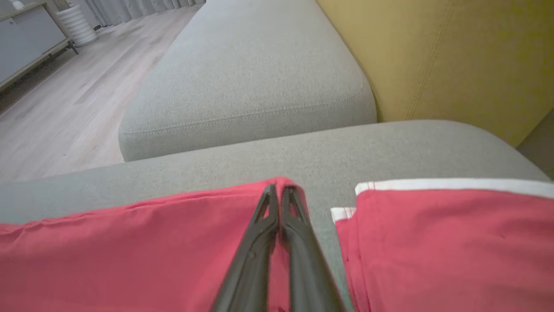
For the log: distance between the surface at x=53, y=203 and the surface at x=463, y=89 in millimetres?
about 600 mm
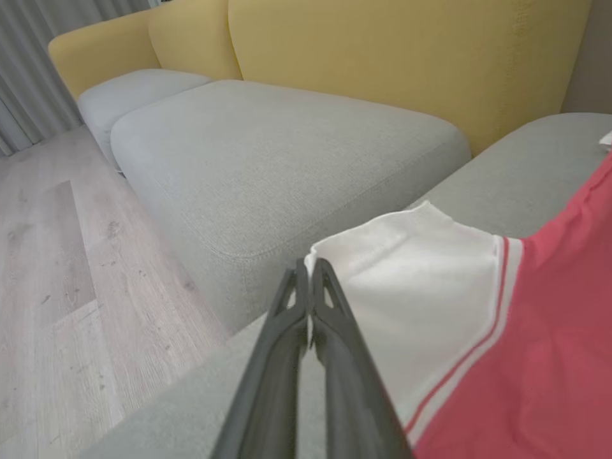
For the log: distance between the surface at x=32, y=188 and the surface at x=407, y=197 in millimetres?
about 2149 mm
